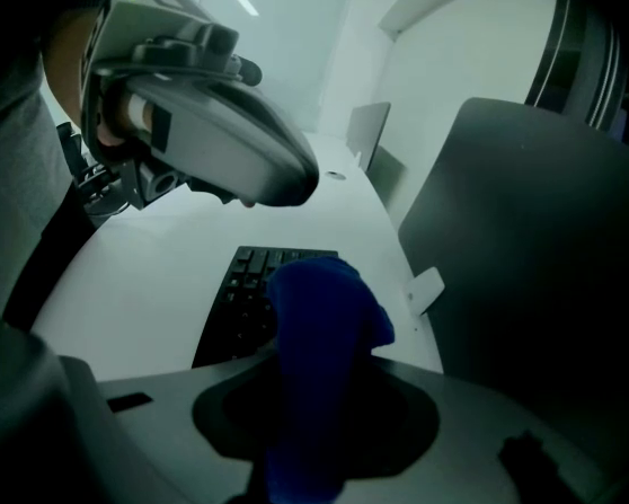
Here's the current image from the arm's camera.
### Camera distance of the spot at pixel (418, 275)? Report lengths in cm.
20.2 cm or so.

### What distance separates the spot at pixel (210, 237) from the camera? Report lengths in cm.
Maybe 23.9 cm.

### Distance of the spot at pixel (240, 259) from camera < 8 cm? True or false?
False

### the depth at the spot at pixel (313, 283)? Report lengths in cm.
8.6 cm from the camera.

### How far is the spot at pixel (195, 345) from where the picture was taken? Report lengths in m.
Depth: 0.129 m.

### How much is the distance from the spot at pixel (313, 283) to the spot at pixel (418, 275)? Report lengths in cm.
~18.2 cm

